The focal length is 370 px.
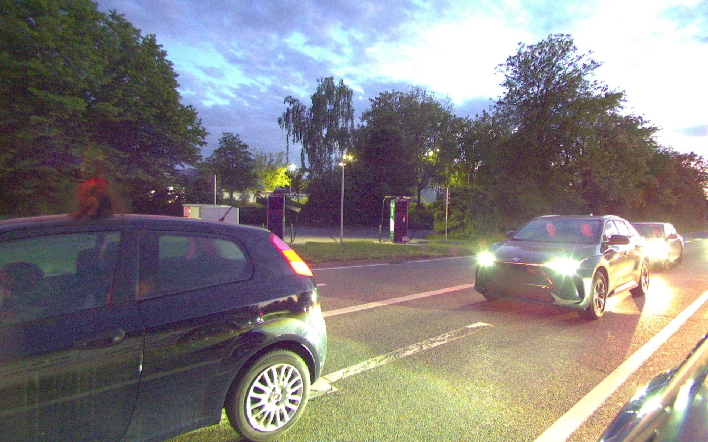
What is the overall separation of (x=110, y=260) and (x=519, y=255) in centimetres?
558

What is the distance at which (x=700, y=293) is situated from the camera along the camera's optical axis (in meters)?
7.43

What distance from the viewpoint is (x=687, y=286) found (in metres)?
8.24

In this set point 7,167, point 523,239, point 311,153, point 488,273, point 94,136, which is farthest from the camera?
point 311,153

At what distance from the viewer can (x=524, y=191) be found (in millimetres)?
28209

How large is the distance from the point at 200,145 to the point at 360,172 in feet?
55.3

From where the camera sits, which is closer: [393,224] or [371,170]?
[393,224]

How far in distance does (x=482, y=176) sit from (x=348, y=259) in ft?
167

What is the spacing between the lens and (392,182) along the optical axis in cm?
4224

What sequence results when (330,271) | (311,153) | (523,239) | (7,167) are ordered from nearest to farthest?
(523,239) < (330,271) < (7,167) < (311,153)

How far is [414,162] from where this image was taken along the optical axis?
119 feet

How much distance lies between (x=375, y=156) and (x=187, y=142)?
18766 mm

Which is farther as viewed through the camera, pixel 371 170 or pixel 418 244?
pixel 371 170

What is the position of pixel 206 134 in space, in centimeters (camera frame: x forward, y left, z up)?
(2302, 899, 498)

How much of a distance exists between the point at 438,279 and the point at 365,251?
5.35 metres

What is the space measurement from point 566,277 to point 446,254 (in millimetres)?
9158

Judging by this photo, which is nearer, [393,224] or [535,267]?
[535,267]

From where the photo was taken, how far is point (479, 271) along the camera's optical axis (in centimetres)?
667

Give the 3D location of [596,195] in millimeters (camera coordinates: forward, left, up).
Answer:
(39616, -26754, 2237)

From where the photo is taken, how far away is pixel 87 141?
66.2 ft

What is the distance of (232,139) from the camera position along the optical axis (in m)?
45.7

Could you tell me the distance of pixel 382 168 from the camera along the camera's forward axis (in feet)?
123

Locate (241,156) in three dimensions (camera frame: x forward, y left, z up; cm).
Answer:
(4688, 1376, 746)
